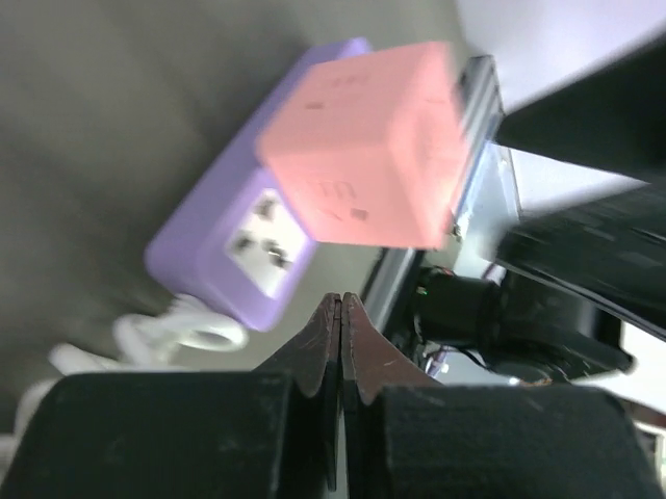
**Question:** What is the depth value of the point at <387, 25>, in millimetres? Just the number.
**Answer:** 292

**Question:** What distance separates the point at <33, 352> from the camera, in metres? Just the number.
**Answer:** 0.134

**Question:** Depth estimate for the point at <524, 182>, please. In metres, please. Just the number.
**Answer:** 0.599

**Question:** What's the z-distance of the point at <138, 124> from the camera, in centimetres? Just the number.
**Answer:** 15.4

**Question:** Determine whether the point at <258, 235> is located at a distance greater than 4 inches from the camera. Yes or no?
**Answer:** yes

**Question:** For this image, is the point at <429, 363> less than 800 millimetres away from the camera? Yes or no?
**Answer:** yes

